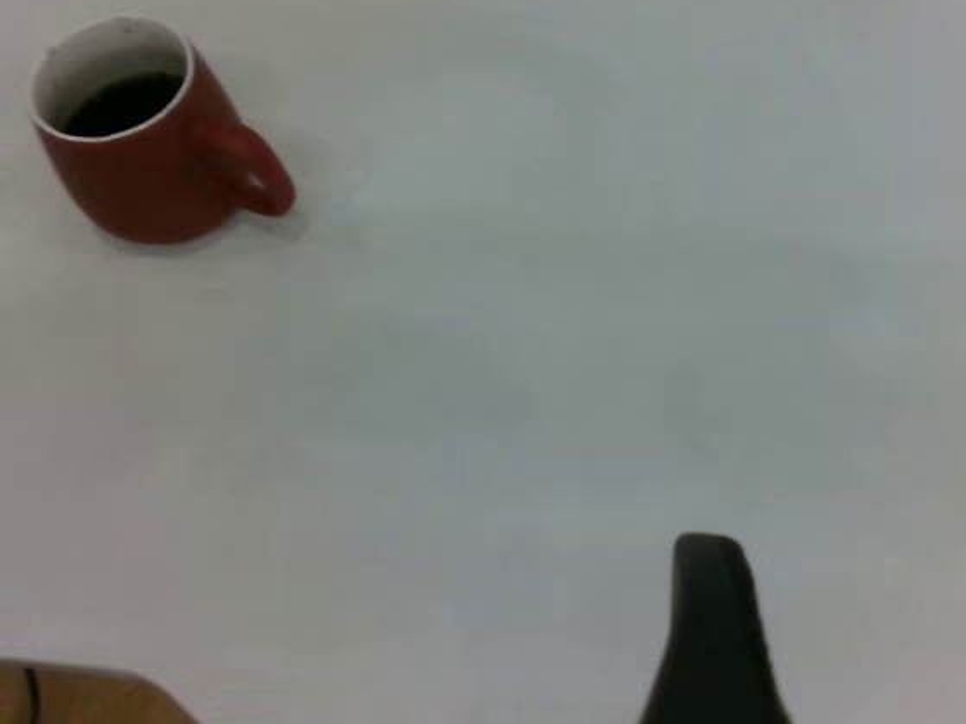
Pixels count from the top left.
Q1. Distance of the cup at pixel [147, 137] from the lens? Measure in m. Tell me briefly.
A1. The cup at pixel [147, 137] sits 0.503 meters from the camera.

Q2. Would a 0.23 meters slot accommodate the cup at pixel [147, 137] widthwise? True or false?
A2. True

